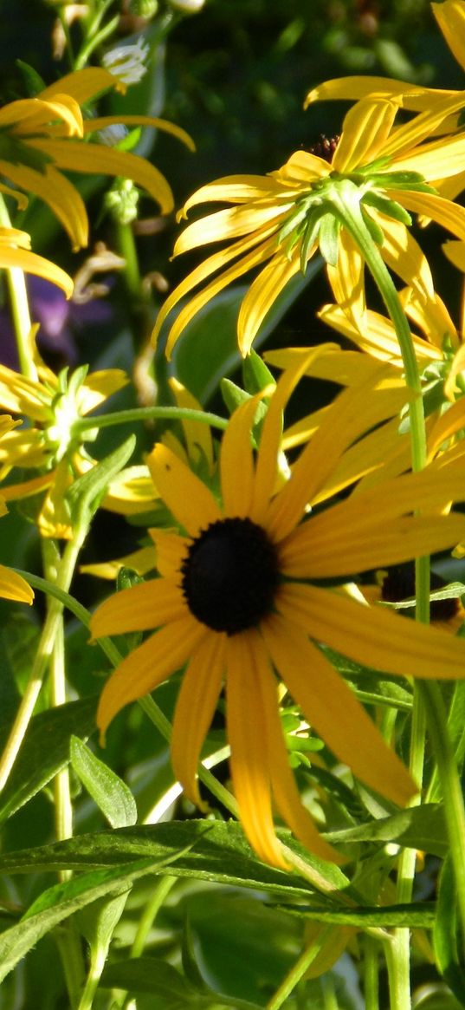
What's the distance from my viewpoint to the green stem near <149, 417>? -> 29.9 cm
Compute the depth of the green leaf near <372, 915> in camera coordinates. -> 24.9 cm
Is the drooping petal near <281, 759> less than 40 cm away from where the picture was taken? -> Yes
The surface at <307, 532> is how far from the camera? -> 26.0 cm
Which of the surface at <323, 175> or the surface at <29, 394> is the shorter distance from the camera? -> The surface at <323, 175>
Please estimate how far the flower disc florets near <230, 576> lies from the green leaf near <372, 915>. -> 5.3 cm
